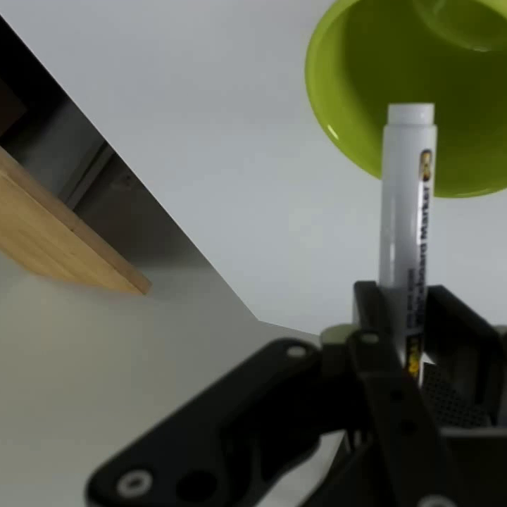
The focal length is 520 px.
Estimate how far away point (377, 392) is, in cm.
10.0
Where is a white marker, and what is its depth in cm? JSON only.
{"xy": [406, 183], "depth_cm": 14.9}
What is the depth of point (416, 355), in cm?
16.1
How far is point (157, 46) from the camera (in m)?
0.348
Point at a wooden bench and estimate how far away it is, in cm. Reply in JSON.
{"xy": [2, 183], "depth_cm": 88.7}
